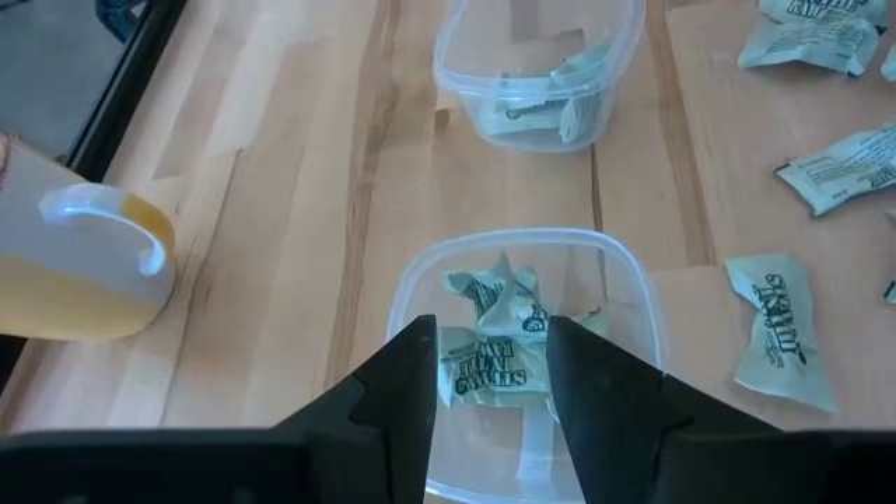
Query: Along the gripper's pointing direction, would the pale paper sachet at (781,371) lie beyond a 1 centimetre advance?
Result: Yep
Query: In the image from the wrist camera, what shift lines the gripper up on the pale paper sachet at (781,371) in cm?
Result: 10.1 centimetres right; 3.3 centimetres down
